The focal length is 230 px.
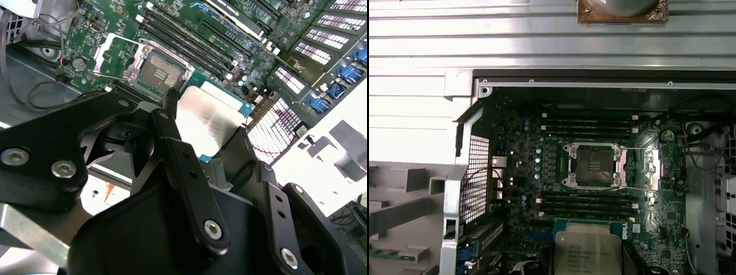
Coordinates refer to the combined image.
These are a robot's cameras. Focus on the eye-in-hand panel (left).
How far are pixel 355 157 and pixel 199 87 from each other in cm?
29.4

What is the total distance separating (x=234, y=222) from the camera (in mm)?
78

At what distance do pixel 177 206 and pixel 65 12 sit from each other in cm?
33.4

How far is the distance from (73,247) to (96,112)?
0.054m

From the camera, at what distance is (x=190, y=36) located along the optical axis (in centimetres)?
31.6

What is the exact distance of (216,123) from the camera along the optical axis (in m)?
0.146

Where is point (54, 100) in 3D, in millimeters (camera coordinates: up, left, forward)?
(50, 180, 318)

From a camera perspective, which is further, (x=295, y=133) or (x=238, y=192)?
(x=295, y=133)

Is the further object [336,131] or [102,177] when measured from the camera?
[336,131]

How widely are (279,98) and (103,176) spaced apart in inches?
9.78

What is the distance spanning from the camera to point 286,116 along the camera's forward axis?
27.8 centimetres

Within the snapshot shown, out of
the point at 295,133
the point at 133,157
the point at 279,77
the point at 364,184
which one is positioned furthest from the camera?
the point at 364,184

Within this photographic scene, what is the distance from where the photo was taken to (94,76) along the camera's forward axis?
350mm

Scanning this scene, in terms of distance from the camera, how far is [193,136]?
147 millimetres

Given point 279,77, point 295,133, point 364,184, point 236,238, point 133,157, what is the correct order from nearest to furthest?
point 236,238
point 133,157
point 295,133
point 279,77
point 364,184

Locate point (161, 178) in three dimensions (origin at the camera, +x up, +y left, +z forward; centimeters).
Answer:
(-1.6, 0.8, 8.6)

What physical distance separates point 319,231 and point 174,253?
67 millimetres

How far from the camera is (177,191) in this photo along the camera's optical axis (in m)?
0.073

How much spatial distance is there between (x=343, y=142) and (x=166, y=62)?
0.298 m

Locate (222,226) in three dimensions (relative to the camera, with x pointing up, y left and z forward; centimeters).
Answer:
(-2.7, -1.2, 6.6)

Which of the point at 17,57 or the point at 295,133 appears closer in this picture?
the point at 295,133

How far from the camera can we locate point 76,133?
0.258 feet

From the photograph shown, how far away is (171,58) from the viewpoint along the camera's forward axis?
0.334 meters
